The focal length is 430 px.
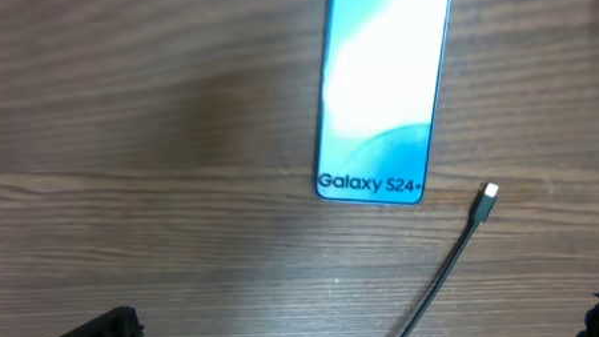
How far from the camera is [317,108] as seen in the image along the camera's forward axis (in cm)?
28.7

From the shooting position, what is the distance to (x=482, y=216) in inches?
11.70

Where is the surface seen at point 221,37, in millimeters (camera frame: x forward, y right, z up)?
(278, -47, 81)

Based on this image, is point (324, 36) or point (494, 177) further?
point (494, 177)

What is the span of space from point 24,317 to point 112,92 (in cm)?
17.0

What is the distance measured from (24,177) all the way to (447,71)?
283mm

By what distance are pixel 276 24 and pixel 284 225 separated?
0.436ft

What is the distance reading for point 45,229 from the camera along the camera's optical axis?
11.96 inches

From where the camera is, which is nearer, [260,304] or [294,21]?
[294,21]

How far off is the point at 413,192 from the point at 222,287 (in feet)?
0.49

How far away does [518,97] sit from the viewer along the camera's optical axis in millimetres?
285

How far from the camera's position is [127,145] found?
0.959ft

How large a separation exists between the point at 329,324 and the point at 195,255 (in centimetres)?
11.1

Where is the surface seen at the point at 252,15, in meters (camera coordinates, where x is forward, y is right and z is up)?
(0.275, -0.028, 0.095)

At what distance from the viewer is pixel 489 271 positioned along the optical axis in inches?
12.31

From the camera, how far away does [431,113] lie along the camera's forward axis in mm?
279

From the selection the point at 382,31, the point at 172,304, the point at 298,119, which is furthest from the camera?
the point at 172,304

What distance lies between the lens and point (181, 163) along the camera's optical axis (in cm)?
29.5

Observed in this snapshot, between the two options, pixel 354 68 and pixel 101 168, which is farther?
pixel 101 168

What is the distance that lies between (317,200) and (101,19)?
6.82 inches

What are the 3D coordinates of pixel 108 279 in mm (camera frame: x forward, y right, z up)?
(312, -130, -76)

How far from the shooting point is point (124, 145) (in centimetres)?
29.2

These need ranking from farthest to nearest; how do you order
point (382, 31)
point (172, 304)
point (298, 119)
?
point (172, 304), point (298, 119), point (382, 31)
